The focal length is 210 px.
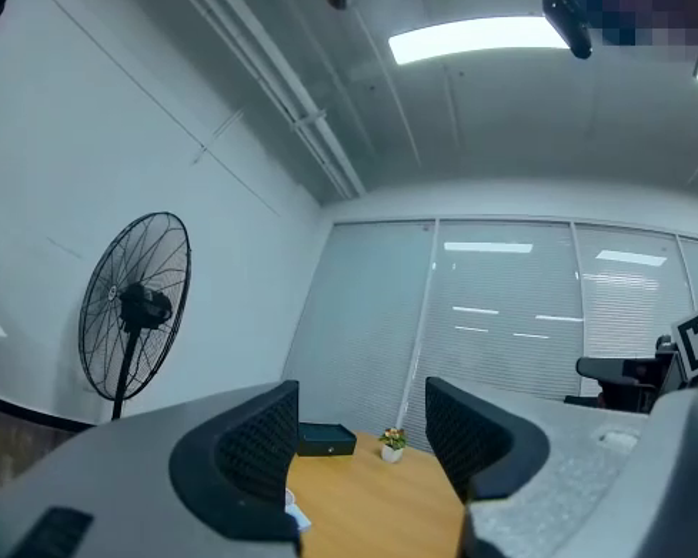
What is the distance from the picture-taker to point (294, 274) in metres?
2.224

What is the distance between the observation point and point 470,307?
140.5 cm

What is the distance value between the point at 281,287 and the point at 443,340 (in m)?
1.511

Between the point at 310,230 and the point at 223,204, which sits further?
the point at 310,230

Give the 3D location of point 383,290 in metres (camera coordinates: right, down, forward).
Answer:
(0.287, 0.097, 1.794)

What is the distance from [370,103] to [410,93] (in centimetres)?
51.4

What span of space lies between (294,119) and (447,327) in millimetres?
2128

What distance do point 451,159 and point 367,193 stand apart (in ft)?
3.417

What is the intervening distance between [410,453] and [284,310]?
1.607 meters

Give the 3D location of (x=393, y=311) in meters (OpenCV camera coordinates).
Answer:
(0.347, 0.262, 1.671)

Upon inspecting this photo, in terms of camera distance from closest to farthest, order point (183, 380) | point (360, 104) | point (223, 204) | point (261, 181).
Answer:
1. point (183, 380)
2. point (223, 204)
3. point (261, 181)
4. point (360, 104)

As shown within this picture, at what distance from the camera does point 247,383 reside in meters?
1.703

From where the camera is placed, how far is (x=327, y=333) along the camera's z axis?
6.143 feet

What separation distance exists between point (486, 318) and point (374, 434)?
112.5 centimetres

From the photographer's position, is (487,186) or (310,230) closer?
(487,186)

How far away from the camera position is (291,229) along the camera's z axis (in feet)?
7.300

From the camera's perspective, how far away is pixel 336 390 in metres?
1.611

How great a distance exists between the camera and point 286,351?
2.046 meters

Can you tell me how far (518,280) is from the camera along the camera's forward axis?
4.255 ft

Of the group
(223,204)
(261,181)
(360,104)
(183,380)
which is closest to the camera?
(183,380)

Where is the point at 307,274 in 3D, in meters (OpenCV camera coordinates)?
(-0.432, -0.044, 2.241)

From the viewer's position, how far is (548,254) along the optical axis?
4.066 feet

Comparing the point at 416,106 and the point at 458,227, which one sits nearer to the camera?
the point at 458,227
